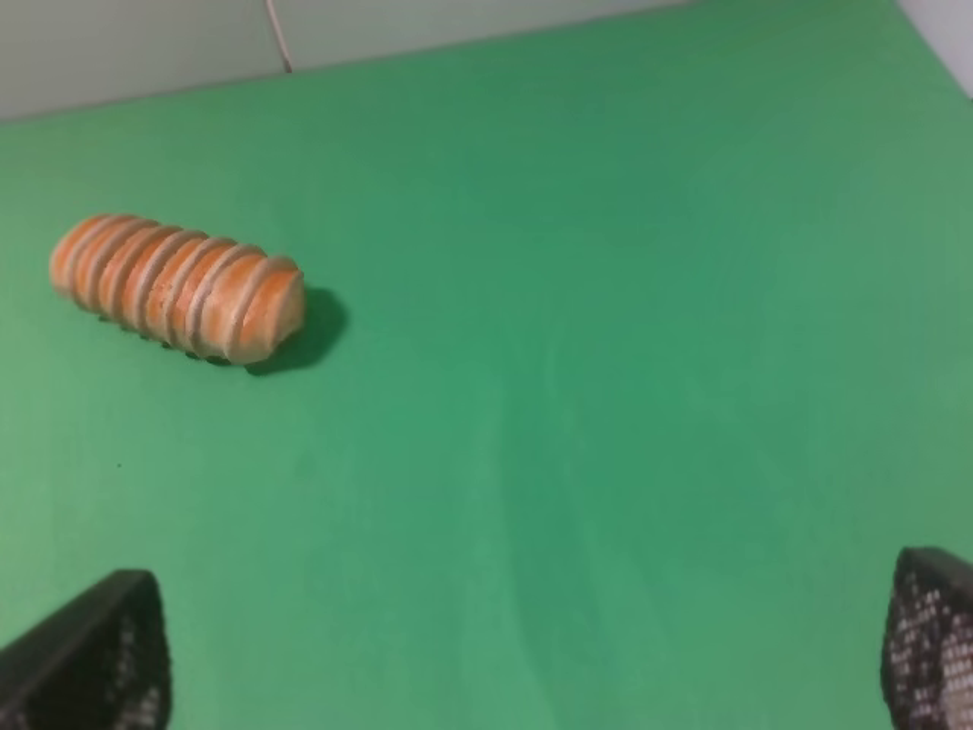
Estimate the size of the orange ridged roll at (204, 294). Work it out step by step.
True span ≈ 13.8 cm
Edge pixels: (55, 247), (302, 325)
Apparent span = √((302 - 55)² + (325 - 247)²) = 259 px
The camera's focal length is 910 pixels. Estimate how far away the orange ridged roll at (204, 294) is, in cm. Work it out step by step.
Depth = focal length · true span / apparent span = 910 · 13.8 / 259 = 48.5 cm
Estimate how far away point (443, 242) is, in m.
0.51
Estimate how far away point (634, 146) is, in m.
0.55
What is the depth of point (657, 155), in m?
0.54
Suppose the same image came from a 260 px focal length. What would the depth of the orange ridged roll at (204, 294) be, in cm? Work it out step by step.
Depth = focal length · true span / apparent span = 260 · 13.8 / 259 = 13.9 cm
